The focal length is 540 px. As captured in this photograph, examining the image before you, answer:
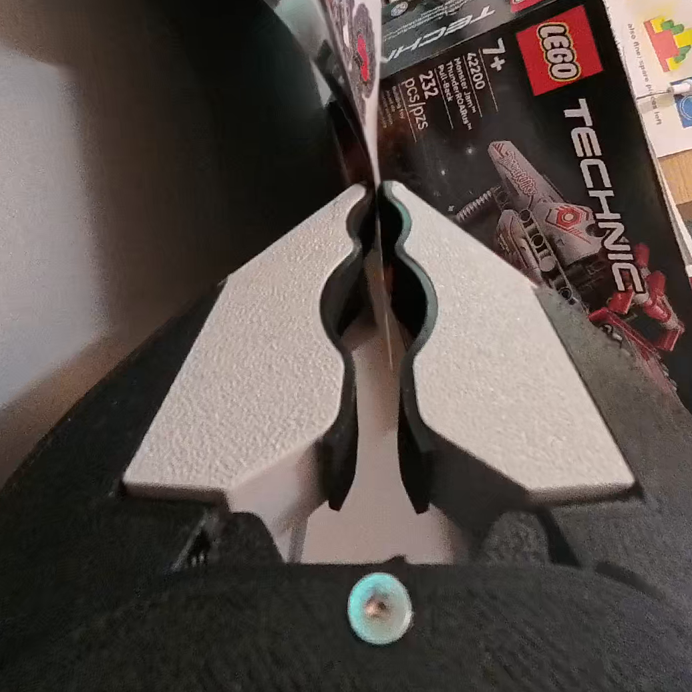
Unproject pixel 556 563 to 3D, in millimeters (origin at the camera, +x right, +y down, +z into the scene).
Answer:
(23, 22, 64)

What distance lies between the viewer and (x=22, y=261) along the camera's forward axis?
0.135m

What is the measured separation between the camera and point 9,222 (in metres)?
0.133

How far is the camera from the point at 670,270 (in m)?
0.221

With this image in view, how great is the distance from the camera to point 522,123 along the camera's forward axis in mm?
225

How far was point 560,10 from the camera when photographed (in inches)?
7.88

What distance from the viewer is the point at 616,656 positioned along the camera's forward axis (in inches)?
2.06

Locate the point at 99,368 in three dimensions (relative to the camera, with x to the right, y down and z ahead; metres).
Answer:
(-0.064, 0.002, 0.150)

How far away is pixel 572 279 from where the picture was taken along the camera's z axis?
0.791 feet

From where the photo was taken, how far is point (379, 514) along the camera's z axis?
253 mm

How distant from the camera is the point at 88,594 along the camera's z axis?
62 mm
